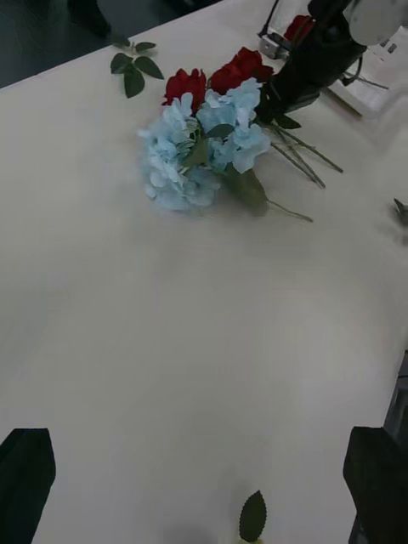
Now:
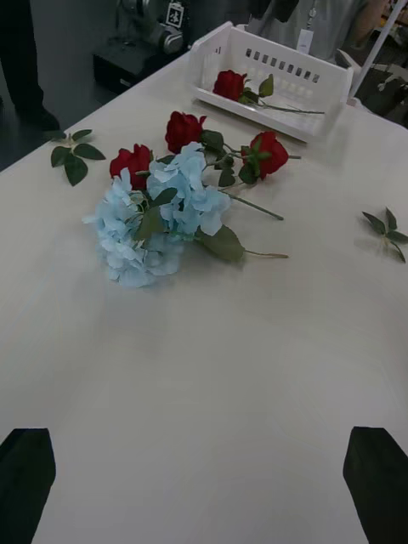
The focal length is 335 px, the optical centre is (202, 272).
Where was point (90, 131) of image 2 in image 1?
[154, 45]
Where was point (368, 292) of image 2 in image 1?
[375, 273]
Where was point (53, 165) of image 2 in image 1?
[113, 71]
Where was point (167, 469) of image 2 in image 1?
[165, 367]
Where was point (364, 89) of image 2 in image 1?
out of view
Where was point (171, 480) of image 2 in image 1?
[167, 376]
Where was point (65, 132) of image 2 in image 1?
[129, 39]
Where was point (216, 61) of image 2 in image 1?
[295, 3]
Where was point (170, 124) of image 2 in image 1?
[236, 58]
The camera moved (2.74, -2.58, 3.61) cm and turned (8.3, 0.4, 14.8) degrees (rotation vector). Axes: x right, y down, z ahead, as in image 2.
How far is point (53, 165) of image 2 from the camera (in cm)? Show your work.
Match in image 1: (113, 71)
Lens distortion: small
Corrected for the turn = (113, 71) rotated by (-8.3, -0.4, -14.8) degrees = (77, 158)
Shift in x = 77 - 53 = 24 px
Pixels from centre = 77 - 202 = -125 px
Depth = (focal length * move right - pixels from centre * move ahead) / shift = (335 * 2.74 - (-125) * 3.61) / 24 = (917.9 - (-451.25)) / 24 = 1369.15 / 24 = 57.0 cm
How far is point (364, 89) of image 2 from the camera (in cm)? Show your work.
Match in image 1: out of view, so can't triangulate
Estimated depth ≈ 312.4 cm
